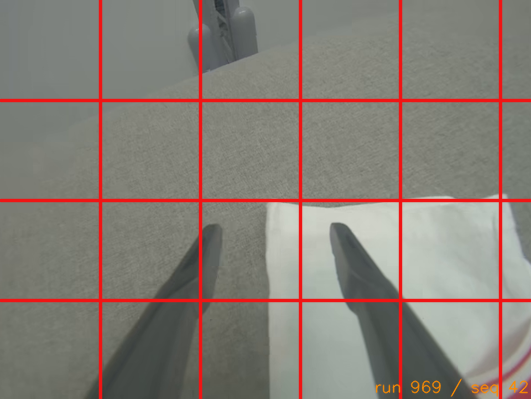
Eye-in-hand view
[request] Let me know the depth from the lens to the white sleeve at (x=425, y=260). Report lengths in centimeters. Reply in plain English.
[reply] The z-distance from the camera to the white sleeve at (x=425, y=260) is 13.2 cm.
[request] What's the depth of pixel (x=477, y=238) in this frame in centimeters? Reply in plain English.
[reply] The range from the camera to pixel (x=477, y=238) is 13.0 cm.
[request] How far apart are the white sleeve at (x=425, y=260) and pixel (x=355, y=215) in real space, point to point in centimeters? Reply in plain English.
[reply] Pixel (x=355, y=215) lies at a distance from the white sleeve at (x=425, y=260) of about 4.2 cm.
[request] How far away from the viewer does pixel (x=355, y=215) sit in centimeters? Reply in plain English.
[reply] The distance from the camera to pixel (x=355, y=215) is 14.7 cm.
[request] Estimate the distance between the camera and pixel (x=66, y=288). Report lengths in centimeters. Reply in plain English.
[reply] The z-distance from the camera to pixel (x=66, y=288) is 14.7 cm.
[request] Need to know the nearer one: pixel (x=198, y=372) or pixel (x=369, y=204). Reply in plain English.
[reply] Of pixel (x=198, y=372) and pixel (x=369, y=204), the camera is closer to pixel (x=198, y=372).
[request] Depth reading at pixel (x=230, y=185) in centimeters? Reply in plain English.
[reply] From the look of it, pixel (x=230, y=185) is 16.8 cm from the camera.
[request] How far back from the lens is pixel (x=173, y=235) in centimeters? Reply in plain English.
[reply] The camera is separated from pixel (x=173, y=235) by 15.5 cm.
